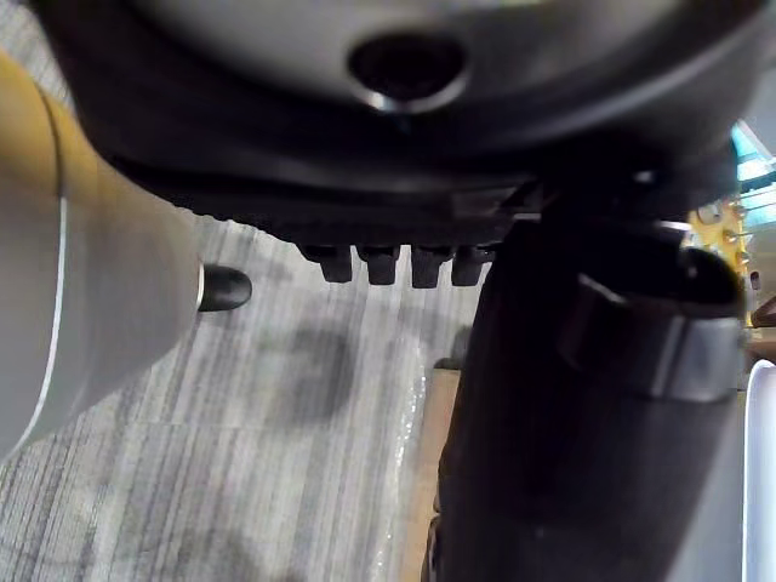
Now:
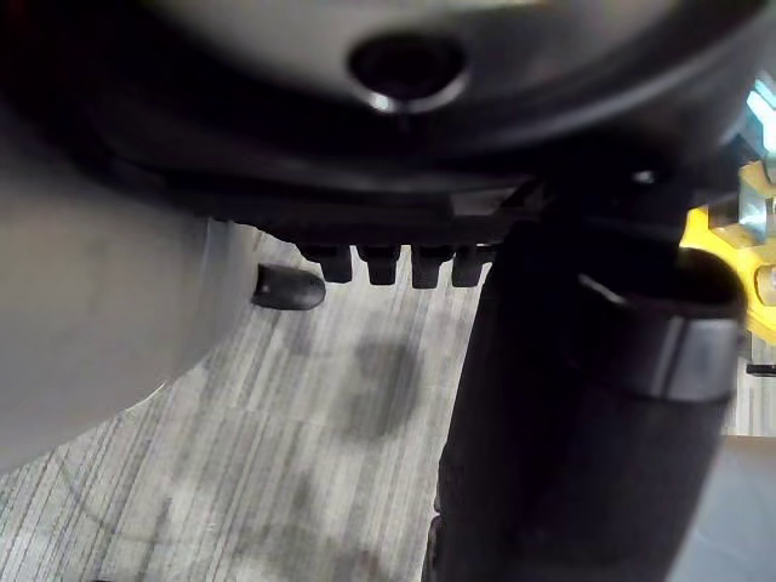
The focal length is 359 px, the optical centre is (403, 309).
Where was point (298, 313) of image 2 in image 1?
[224, 313]
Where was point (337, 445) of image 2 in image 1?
[279, 446]
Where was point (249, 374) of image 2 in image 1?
[170, 384]
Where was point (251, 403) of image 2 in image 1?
[176, 416]
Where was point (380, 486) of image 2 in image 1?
[329, 482]
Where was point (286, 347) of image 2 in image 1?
[212, 351]
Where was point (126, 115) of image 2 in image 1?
on the gripper
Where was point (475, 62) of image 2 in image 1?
on the gripper
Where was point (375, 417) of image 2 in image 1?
[318, 413]
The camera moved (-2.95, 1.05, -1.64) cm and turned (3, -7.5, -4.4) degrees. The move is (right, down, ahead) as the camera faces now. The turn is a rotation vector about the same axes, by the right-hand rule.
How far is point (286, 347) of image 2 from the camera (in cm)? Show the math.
Match in image 1: (212, 351)
Lens distortion: small
Without the rotation = (212, 351) rotated by (-3, 7.5, 4.4) degrees = (265, 355)
Parallax in x = 265 − 286 = -21 px
Pixels from centre = 265 − 403 = -138 px
Depth = (focal length × move right − pixels from centre × move ahead) / parallax = (359 × (-2.95) − (-138) × (-1.64)) / (-21) = (-1059.05 − 226.32) / (-21) = -1285.37 / (-21) = 61.2 cm
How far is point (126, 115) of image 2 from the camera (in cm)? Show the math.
Match in image 1: it moves with the camera, so can't triangulate
Estimated depth ≈ 4.7 cm
